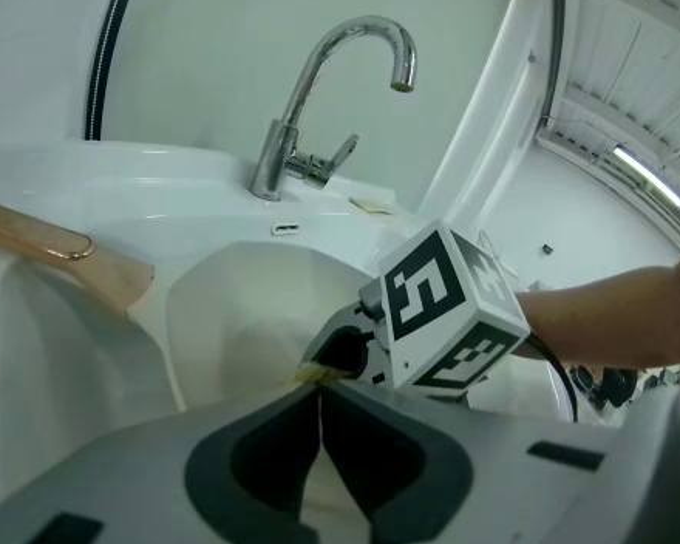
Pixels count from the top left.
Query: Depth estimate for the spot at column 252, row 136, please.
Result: roughly 16.7 inches
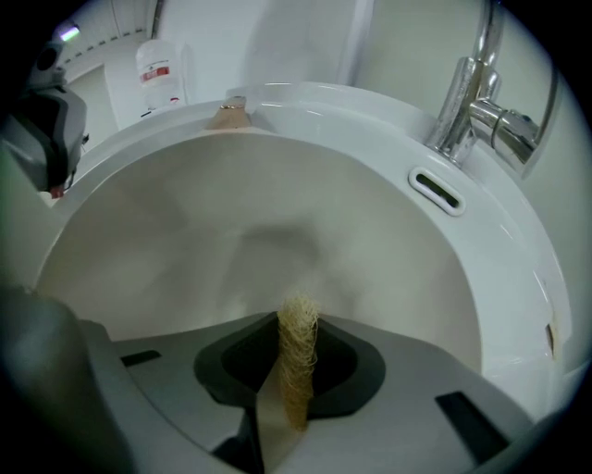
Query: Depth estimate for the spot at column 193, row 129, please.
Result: roughly 5.9 inches
